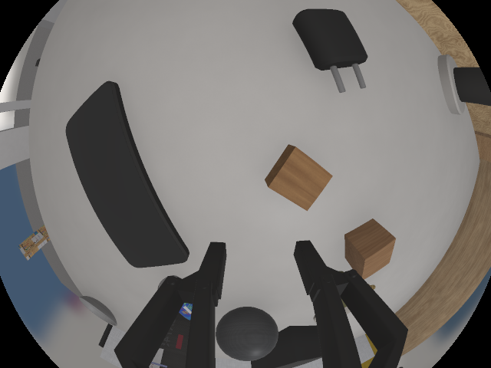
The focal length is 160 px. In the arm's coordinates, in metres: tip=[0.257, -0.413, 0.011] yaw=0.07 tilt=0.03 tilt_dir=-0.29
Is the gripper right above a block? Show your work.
Block: at (298, 177)
Going straight down, the gripper lands at: (257, 230)
Gap right in the image: about 0.019 m
Gap up in the image: about 0.044 m
Image right, in the arm's axes = (cos(yaw), sin(yaw)) = (cos(0.07), sin(0.07)) = (0.998, 0.070)
Image up, in the arm's axes = (-sin(yaw), cos(yaw)) = (-0.070, 0.998)
Move = gap right * image right + gap up * image up = 0.019 * (0.998, 0.070) + 0.044 * (-0.070, 0.998) = (0.016, 0.045) m
Target = tip + move = (0.257, -0.413) + (0.016, 0.045) = (0.273, -0.368) m
Distance to move = sqrt(0.016^2 + 0.045^2) = 0.048 m
Lined up (within 0.02 m)? 0.048 >= 0.02, so no
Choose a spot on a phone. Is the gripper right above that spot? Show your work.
Phone: at (120, 182)
Going straight down, the gripper lands at: (257, 230)
Gap right in the image: about -0.095 m
Gap up in the image: about 0.040 m
Image right, in the arm's axes = (cos(yaw), sin(yaw)) = (cos(0.07), sin(0.07)) = (0.998, 0.070)
Image up, in the arm's axes = (-sin(yaw), cos(yaw)) = (-0.070, 0.998)
Move = gap right * image right + gap up * image up = -0.095 * (0.998, 0.070) + 0.040 * (-0.070, 0.998) = (-0.098, 0.033) m
Target = tip + move = (0.257, -0.413) + (-0.098, 0.033) = (0.159, -0.380) m
Distance to move = sqrt((-0.098)^2 + 0.033^2) = 0.103 m
Lined up (within 0.02 m)? 0.103 >= 0.02, so no
